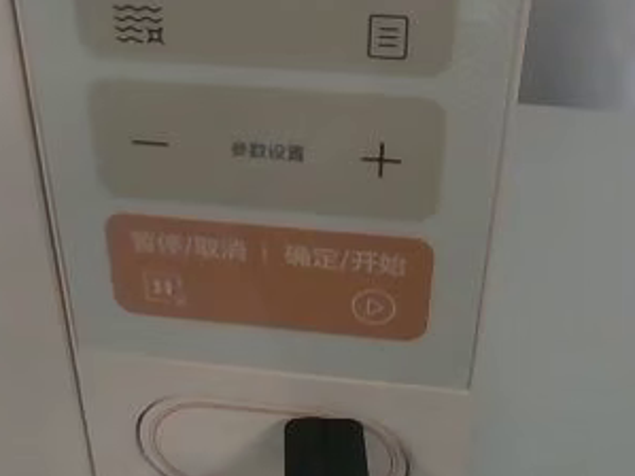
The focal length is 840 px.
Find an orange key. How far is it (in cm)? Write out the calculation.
Location: (268, 277)
Edges: (110, 263), (429, 291)
Size in pixels = sqrt((429 - 110)^2 + (291 - 263)^2) = 320 px
Actual size: about 5.9 cm
Distance from the camera = focal length * actual size / size in pixels = 840 * 5.9 / 320 = 15.5 cm
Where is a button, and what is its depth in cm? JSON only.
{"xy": [243, 445], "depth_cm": 17.5}
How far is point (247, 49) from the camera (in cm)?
13.0
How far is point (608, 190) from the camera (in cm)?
33.6
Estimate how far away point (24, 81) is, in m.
0.140
